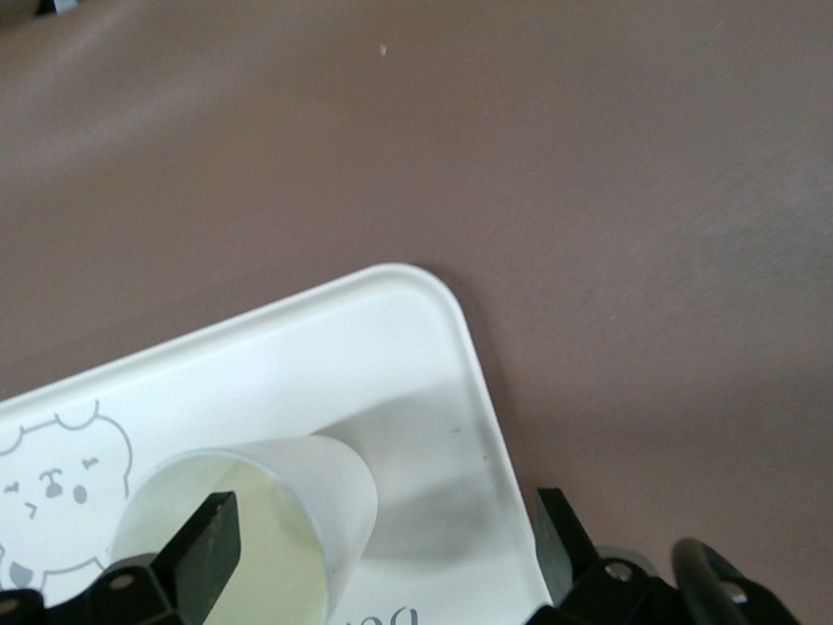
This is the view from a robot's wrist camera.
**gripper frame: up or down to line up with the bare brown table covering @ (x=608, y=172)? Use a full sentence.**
In the gripper's frame, the vertical direction toward the bare brown table covering @ (x=608, y=172) is up.

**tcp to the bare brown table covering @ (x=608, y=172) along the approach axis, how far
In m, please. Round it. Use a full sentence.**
The forward distance from the fingertips along the approach axis to the bare brown table covering @ (x=608, y=172) is 0.07m.

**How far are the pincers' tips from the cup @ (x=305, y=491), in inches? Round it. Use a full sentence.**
The cup @ (x=305, y=491) lies roughly 1in from the fingertips.

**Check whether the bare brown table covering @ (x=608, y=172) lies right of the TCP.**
yep

